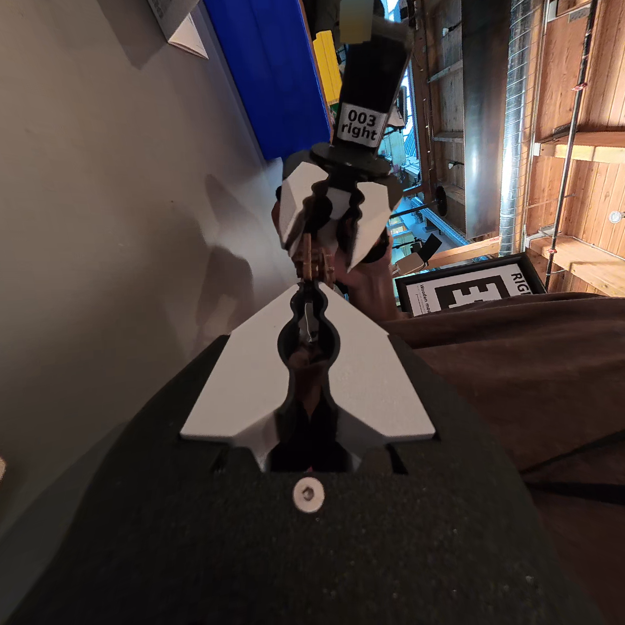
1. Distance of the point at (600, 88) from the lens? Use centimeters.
Estimated at 270.1 centimeters.
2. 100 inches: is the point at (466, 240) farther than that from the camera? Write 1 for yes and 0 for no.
1
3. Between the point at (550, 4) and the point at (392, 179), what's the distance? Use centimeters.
About 438.1 centimeters.
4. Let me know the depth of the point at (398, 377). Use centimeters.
I'd say 8.0 centimeters.
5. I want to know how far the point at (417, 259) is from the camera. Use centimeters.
It's roughly 253.5 centimeters from the lens.
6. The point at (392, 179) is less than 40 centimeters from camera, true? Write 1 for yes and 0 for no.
1
